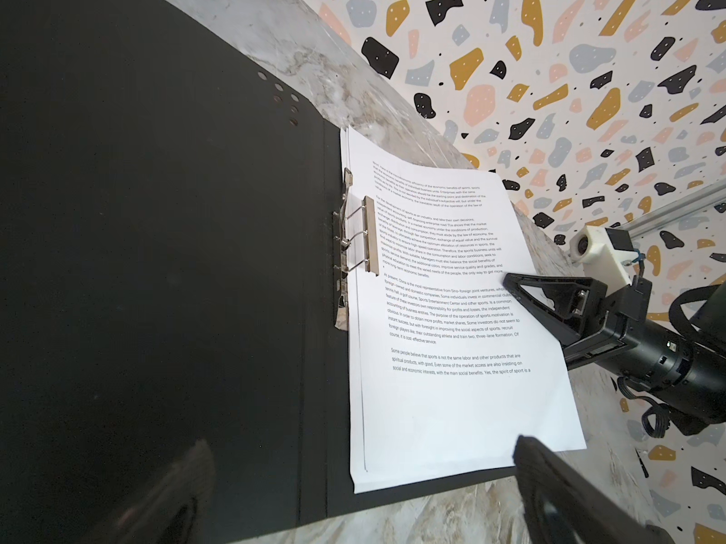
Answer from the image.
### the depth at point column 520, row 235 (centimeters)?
Maybe 35.4 cm.

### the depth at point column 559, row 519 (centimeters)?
Maybe 7.0 cm.

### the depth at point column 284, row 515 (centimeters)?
Maybe 14.5 cm.

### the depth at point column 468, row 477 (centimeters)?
Maybe 24.1 cm.

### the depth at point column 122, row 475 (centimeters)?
Maybe 11.5 cm.

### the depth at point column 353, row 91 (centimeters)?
Maybe 36.6 cm.

